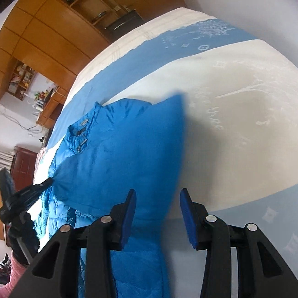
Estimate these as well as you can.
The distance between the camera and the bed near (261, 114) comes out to 152 mm.
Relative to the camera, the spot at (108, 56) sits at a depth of 663 mm.
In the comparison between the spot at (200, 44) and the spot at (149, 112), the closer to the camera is the spot at (149, 112).
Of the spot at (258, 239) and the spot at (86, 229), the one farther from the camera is the spot at (86, 229).
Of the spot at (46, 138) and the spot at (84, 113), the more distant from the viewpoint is the spot at (46, 138).
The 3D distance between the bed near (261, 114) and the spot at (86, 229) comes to 240 mm.
